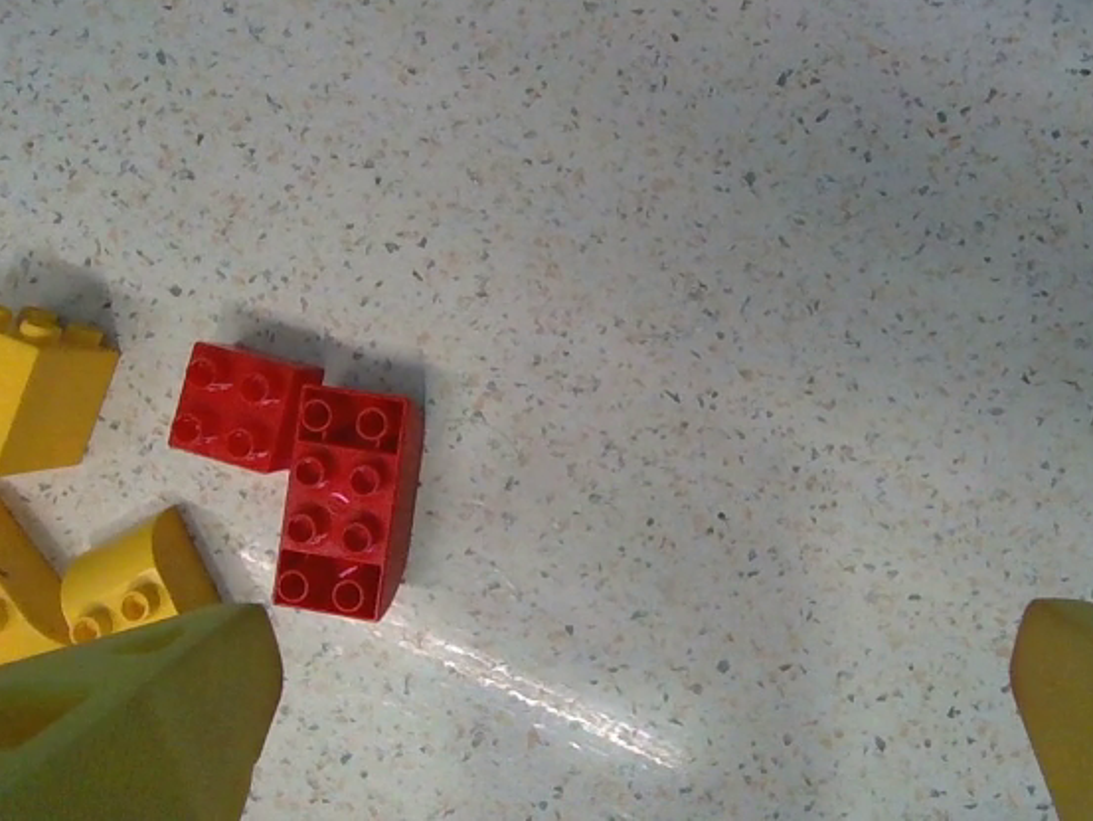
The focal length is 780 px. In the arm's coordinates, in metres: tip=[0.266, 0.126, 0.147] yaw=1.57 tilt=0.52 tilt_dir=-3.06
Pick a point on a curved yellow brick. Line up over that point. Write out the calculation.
Curved yellow brick: pixel (147, 574)
Where the gripper would land: (664, 497)
Error right in the image ≈ -0.148 m
Error up in the image ≈ -0.020 m
Image right, in the arm's axes = (cos(yaw), sin(yaw)) = (cos(1.57), sin(1.57)) = (0.001, 1.000)
Image up, in the arm's axes = (-sin(yaw), cos(yaw)) = (-1.000, 0.001)
Move = error right × image right + error up × image up = -0.148 × (0.001, 1.000) + (-0.020) × (-1.000, 0.001) = (0.020, -0.148) m
New position = tip + move = (0.266, 0.126) + (0.020, -0.148) = (0.286, -0.022) m
Distance to move = √(0.020² + (-0.148)²) = 0.149 m
Lined up before moving (within 0.02 m)? 0.149 ≥ 0.02, so no
